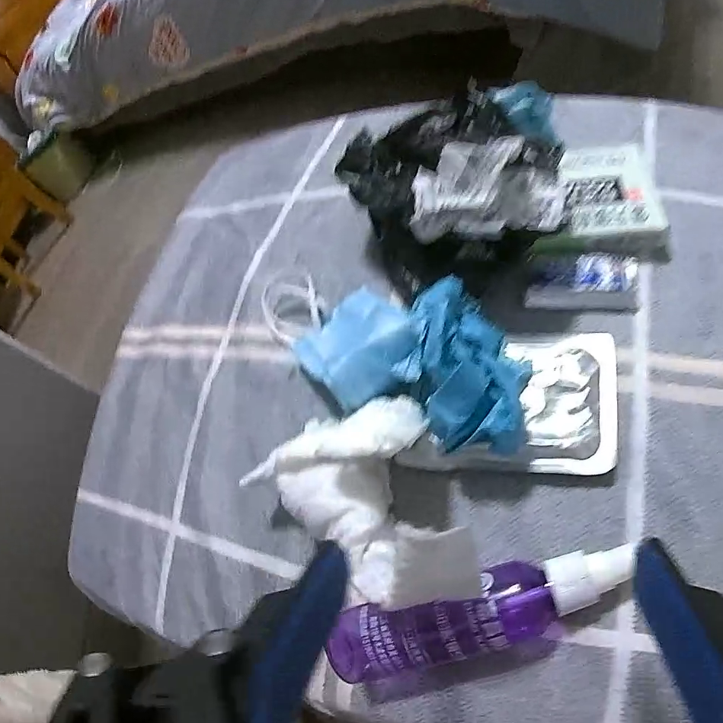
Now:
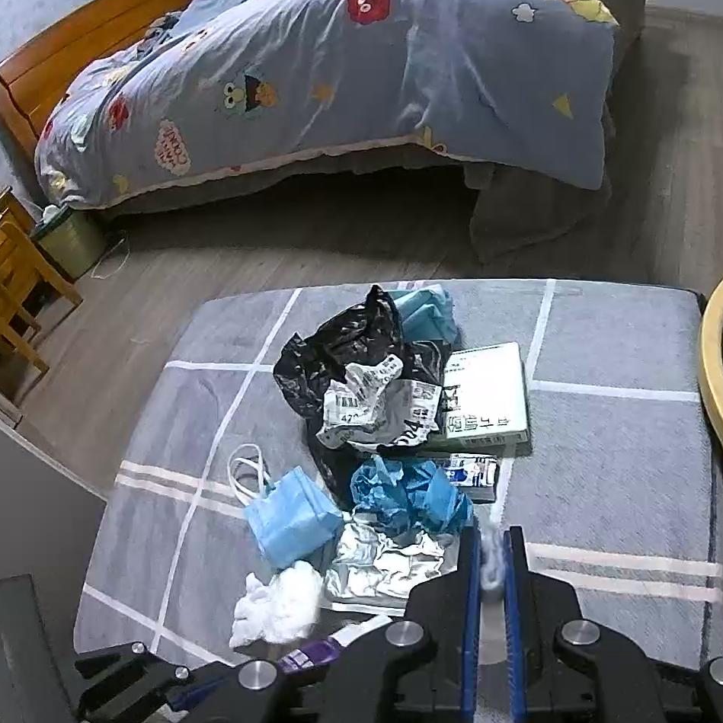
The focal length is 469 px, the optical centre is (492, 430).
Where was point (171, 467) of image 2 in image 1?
[186, 322]
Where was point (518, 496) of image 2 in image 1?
[666, 304]
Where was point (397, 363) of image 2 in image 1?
[514, 141]
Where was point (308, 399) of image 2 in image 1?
[385, 196]
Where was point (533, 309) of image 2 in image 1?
[635, 126]
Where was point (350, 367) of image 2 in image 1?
[446, 153]
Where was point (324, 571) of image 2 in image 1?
[415, 408]
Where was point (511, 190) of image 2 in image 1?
[557, 51]
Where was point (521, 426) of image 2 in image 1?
[660, 225]
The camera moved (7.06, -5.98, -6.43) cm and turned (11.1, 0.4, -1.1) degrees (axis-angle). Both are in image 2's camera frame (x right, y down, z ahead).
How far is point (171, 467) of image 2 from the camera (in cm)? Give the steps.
Match in image 1: (186, 322)
Lens distortion: too large to triangulate
Depth by eye: about 34.8 cm
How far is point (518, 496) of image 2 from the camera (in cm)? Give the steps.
Match in image 1: (666, 304)
Lens distortion: too large to triangulate
Depth by eye: about 29.5 cm
